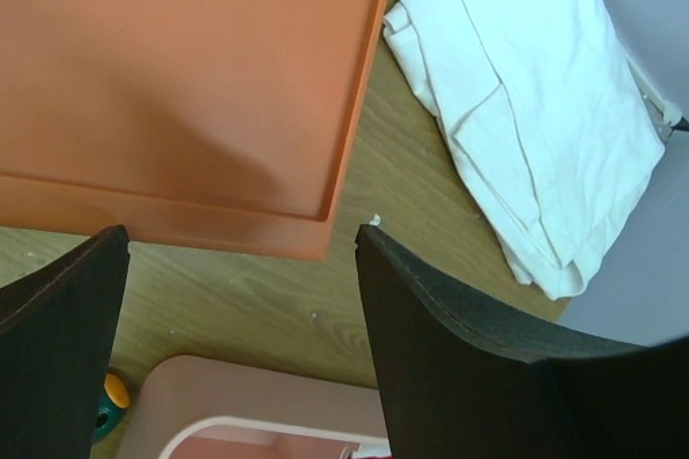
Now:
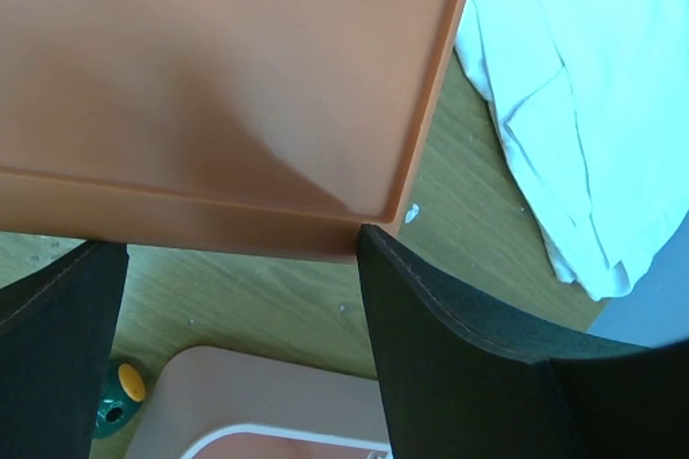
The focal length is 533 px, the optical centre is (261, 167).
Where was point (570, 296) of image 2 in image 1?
[530, 297]
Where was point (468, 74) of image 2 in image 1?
[415, 93]
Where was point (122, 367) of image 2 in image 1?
[107, 377]
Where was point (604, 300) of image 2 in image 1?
[562, 299]
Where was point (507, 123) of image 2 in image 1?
[454, 135]
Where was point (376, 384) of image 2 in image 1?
[355, 387]
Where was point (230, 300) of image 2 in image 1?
[207, 310]
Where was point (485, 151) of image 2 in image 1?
[438, 163]
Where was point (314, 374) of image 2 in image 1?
[290, 379]
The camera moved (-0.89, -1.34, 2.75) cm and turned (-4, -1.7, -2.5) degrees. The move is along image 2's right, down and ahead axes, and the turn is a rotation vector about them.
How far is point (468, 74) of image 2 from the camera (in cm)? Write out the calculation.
Same point in image 1: (415, 93)
Lens distortion: small
Without the rotation = (415, 93) rotated by (4, 1.7, 2.5) degrees = (438, 61)
Disparity in x = 438 - 468 = -30 px
Pixels from centre = 438 - 261 = 177 px
Depth = (focal length · move right - pixels from centre · move ahead) / disparity = (533 · (-0.89) - 177 · 2.75) / (-30) = (-474.37 - 486.75) / (-30) = -961.12 / (-30) = 32.0 cm
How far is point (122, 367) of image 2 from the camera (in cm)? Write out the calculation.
Same point in image 1: (107, 377)
Lens distortion: small
Without the rotation = (107, 377) rotated by (4, 1.7, 2.5) degrees = (120, 327)
Disparity in y = 327 - 367 = -40 px
Pixels from centre = 327 - 167 = 160 px
Depth = (focal length · move down - pixels from centre · move ahead) / disparity = (533 · (-1.34) - 160 · 2.75) / (-40) = (-714.22 - 440) / (-40) = -1154.22 / (-40) = 28.9 cm
